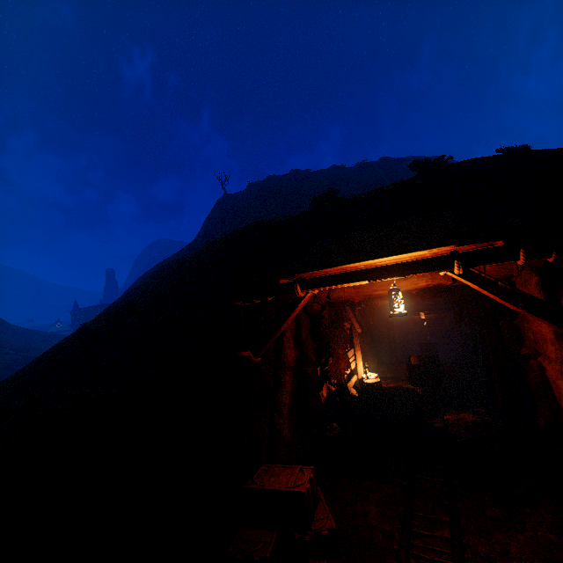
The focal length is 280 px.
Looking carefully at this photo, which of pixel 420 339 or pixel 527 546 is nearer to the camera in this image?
pixel 527 546

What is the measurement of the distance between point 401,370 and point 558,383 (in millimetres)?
10090

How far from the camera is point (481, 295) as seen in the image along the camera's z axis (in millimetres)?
6785

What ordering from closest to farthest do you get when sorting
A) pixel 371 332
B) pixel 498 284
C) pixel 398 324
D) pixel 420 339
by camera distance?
1. pixel 498 284
2. pixel 371 332
3. pixel 398 324
4. pixel 420 339

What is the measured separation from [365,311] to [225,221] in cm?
2538

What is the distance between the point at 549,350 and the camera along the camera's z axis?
436 cm

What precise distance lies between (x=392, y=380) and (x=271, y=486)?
10.1m

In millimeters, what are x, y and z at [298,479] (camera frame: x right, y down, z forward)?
(287, 3314, 4703)

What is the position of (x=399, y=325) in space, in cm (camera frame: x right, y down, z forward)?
(1040, 391, 2475)

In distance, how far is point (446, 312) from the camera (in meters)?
19.6

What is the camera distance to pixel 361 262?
4316mm

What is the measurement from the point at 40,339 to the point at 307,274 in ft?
252

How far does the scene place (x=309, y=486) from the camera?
4.51 m

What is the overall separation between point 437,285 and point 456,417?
17.5 ft

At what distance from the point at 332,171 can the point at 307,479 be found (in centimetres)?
3820

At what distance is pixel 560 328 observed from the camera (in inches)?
127

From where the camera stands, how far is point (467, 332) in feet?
59.5

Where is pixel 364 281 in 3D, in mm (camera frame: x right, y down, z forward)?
(1195, -6, 4047)

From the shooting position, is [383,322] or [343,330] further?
[383,322]

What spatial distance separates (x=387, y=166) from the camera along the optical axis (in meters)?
38.4

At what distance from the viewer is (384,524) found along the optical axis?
16.1ft

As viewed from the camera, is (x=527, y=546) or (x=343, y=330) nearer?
(x=527, y=546)

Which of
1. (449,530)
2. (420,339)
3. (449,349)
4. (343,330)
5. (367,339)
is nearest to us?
(449,530)
